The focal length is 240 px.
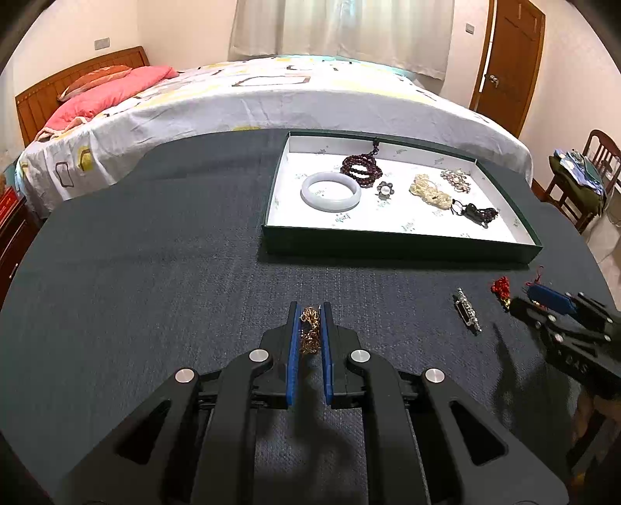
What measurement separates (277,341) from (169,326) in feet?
0.400

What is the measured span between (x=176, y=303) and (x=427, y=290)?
0.697 ft

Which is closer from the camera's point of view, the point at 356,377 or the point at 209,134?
the point at 356,377

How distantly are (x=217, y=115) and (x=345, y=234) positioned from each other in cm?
45.2

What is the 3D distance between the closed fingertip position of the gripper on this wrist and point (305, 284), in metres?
0.060

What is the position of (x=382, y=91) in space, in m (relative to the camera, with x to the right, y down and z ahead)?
(0.173, -0.386, 0.464)

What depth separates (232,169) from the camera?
1.035 feet

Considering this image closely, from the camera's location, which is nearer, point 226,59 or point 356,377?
point 356,377

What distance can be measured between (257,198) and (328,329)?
205mm

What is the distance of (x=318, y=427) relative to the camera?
0.119 meters

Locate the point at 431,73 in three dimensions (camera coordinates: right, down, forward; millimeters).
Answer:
(940, -1391, 1312)

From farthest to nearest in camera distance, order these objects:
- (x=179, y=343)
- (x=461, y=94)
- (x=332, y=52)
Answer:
1. (x=461, y=94)
2. (x=332, y=52)
3. (x=179, y=343)

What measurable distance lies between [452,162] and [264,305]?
0.369m

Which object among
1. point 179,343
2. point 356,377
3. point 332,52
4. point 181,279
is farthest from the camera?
point 332,52

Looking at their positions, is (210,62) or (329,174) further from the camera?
(210,62)

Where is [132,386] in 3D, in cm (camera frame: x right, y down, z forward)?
(-13.2, 10.0, 11.9)

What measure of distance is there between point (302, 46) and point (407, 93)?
1300mm

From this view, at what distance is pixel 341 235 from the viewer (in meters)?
0.184

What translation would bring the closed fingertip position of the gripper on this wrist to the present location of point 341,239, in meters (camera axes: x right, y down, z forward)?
(0.025, -0.044, 0.059)

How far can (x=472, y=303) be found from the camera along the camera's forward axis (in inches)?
7.12

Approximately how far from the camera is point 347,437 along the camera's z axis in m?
0.115

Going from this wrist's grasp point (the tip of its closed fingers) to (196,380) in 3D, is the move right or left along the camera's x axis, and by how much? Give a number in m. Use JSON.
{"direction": "left", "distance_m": 0.034}

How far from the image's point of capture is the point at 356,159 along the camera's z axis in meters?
0.320

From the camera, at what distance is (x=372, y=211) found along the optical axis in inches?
9.95

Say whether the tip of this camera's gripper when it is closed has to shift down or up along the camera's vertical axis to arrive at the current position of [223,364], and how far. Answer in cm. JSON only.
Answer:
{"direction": "down", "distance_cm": 4.2}

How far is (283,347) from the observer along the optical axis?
0.081 metres

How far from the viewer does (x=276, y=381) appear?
65 mm
